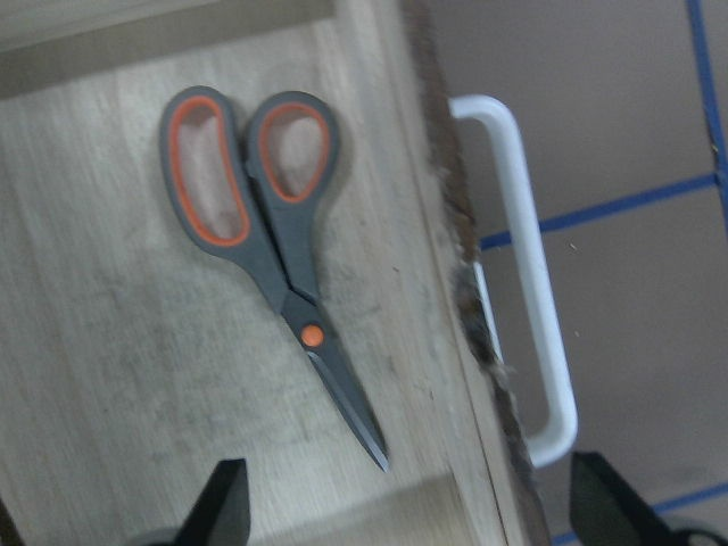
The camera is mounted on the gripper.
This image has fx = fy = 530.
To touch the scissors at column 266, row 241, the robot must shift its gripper 5.7 centimeters to the left, 6.4 centimeters up and 8.1 centimeters forward.
